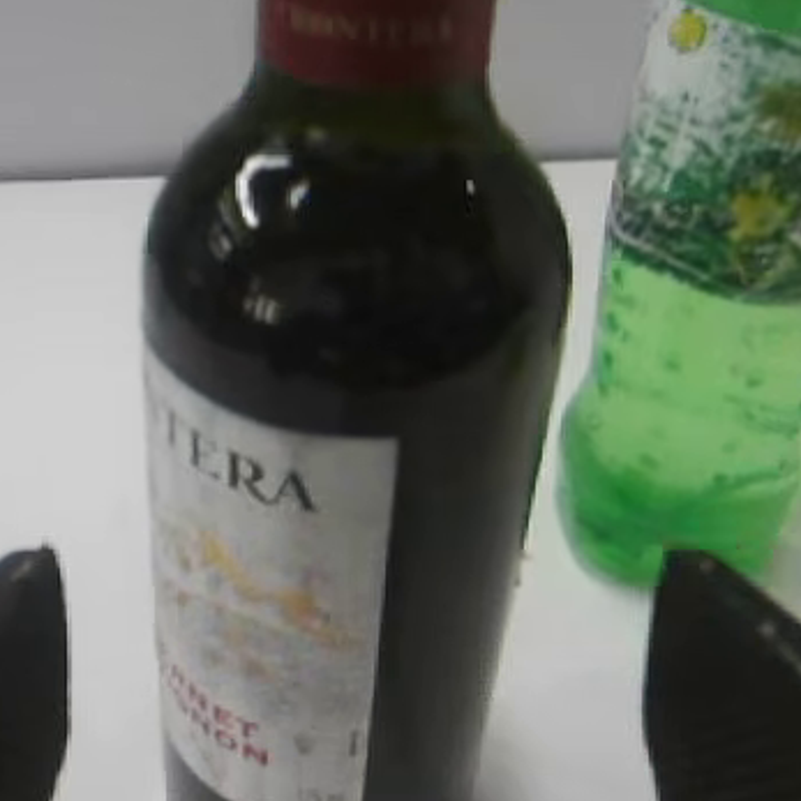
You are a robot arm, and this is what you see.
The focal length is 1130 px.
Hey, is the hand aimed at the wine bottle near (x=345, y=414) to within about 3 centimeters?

Yep

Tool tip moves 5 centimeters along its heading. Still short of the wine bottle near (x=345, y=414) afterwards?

Nope

